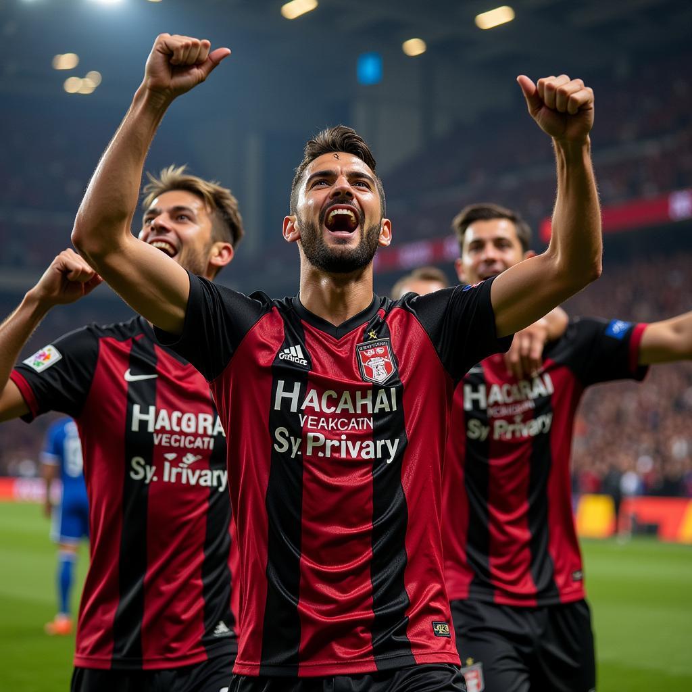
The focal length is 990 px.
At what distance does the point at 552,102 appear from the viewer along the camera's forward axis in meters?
2.61

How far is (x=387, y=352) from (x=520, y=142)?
3272cm

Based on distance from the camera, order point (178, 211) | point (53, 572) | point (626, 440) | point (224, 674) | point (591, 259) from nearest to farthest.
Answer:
point (591, 259) < point (224, 674) < point (178, 211) < point (53, 572) < point (626, 440)

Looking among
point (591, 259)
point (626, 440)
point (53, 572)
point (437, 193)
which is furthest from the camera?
point (437, 193)

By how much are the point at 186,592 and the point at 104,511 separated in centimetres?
43

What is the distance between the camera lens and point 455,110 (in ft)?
131

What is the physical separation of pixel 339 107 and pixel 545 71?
341 inches

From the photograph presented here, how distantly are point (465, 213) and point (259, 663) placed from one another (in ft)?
9.39

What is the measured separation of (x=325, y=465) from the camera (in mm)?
2838

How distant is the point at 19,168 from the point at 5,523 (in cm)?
2195

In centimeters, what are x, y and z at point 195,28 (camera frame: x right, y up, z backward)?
(-496, 1047, -3278)

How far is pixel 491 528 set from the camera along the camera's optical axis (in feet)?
14.1

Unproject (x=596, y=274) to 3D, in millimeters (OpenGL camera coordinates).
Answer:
(699, 201, -2773)

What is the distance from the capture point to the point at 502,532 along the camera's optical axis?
14.1 ft

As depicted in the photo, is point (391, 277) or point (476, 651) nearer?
point (476, 651)

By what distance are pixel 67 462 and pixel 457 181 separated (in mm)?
26922

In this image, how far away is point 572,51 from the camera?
113 ft

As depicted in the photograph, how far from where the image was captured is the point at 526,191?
3178 cm

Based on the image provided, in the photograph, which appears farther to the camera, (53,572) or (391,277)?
(391,277)

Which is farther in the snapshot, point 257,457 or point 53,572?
point 53,572

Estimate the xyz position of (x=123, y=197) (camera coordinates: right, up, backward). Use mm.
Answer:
(-585, 390, -2611)

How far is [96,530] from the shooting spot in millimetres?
3711

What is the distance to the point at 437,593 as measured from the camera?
282 cm
